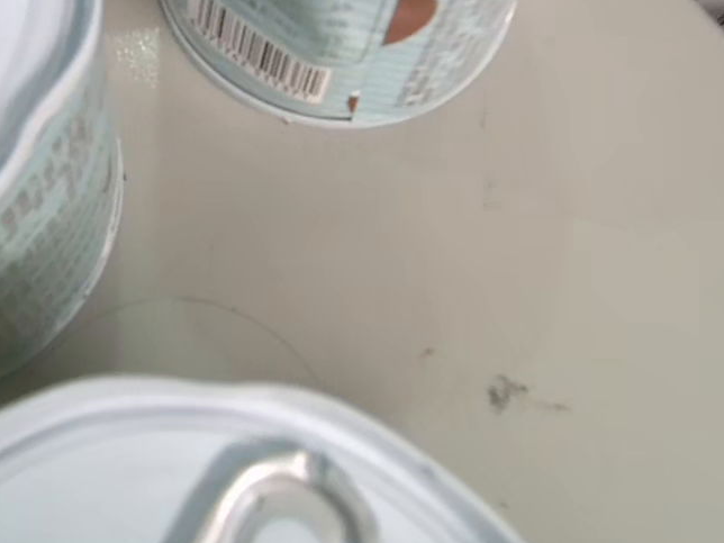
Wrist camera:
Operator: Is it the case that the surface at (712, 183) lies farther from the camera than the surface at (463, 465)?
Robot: yes
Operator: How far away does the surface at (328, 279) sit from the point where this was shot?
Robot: Looks like 140 millimeters.
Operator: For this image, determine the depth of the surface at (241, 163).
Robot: About 142 millimeters from the camera.
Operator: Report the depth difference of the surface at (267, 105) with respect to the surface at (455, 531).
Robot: It's 71 millimeters farther away.
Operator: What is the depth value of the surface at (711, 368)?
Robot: Estimated at 153 millimeters.
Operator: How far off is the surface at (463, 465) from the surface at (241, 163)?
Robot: The distance is about 61 millimeters.
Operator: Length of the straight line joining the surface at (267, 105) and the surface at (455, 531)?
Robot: Just about 91 millimeters.
